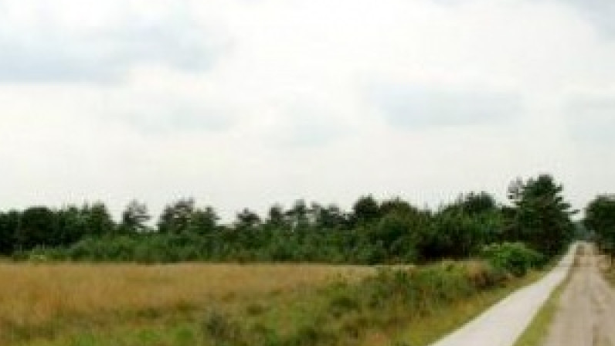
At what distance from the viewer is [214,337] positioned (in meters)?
18.5

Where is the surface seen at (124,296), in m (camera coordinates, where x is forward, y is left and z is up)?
(25.88, 5.07, -3.40)

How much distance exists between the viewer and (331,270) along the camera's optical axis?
5185 centimetres

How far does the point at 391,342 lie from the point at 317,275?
2234 centimetres

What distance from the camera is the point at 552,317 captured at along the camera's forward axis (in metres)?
34.4

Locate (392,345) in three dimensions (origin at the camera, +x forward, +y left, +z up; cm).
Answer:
(2296, -198, -412)

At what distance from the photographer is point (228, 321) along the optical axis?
66.8 feet

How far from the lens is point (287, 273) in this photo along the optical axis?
4660 cm

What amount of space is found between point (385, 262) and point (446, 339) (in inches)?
1938

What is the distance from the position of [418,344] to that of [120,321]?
24.5 ft

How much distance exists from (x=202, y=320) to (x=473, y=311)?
1808 centimetres

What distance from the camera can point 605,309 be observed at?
40.5m

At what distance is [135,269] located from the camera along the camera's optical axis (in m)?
38.9

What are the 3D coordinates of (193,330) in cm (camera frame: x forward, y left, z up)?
(1876, 228, -314)

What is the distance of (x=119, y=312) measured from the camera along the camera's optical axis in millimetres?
23423

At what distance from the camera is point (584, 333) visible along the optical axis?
1145 inches
